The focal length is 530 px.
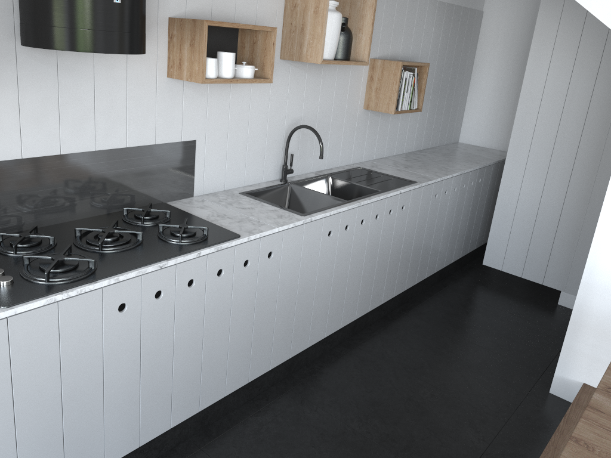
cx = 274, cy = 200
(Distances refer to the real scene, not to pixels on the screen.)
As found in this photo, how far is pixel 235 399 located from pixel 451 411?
1.09 meters

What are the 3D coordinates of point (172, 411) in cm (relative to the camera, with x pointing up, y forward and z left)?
(-87, 218, 42)

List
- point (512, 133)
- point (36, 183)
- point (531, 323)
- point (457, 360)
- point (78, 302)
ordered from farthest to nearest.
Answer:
point (512, 133)
point (531, 323)
point (457, 360)
point (36, 183)
point (78, 302)

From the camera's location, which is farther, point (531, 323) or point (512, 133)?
point (512, 133)

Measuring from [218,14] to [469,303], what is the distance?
266cm

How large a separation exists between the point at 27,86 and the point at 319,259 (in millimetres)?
1554

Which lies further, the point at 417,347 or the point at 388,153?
the point at 388,153

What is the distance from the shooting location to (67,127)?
6.95 feet

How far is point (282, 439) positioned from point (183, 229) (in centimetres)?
106

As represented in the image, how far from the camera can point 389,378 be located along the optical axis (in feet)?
9.36

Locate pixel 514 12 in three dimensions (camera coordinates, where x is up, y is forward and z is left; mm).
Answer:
(1631, 4573, -2068)

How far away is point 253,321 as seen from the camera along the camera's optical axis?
2.44 m

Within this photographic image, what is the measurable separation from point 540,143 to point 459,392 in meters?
1.98

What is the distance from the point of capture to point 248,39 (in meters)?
2.62

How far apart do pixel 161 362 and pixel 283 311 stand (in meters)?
0.73

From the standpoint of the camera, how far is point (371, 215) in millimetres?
3002

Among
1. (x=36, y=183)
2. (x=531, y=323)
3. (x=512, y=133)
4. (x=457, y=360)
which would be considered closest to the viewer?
(x=36, y=183)

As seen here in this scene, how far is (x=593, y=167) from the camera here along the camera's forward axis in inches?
142

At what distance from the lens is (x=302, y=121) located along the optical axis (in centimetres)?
323

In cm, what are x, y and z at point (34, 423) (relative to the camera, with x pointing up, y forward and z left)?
(-72, 170, 77)

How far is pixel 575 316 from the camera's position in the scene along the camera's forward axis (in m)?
2.70

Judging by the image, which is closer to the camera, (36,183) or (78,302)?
(78,302)

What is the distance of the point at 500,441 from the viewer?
2466 millimetres
